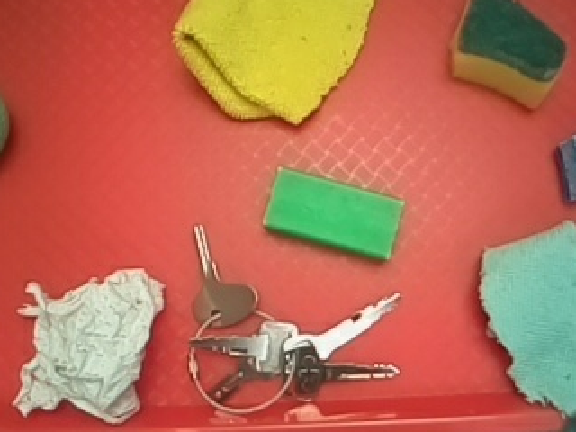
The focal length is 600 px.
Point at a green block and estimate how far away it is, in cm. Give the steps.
Pixel: (310, 207)
Endpoints: (270, 197), (397, 231)
Apparent size = sqrt((397 - 270)^2 + (231 - 197)^2) = 131 px
Real size ≈ 6.1 cm
Distance from the camera = focal length * real size / apparent size = 600 * 6.1 / 131 = 27.9 cm
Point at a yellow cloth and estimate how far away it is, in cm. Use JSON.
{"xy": [270, 27], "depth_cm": 28.8}
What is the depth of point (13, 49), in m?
0.288
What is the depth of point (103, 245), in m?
0.283
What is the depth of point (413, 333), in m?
0.284
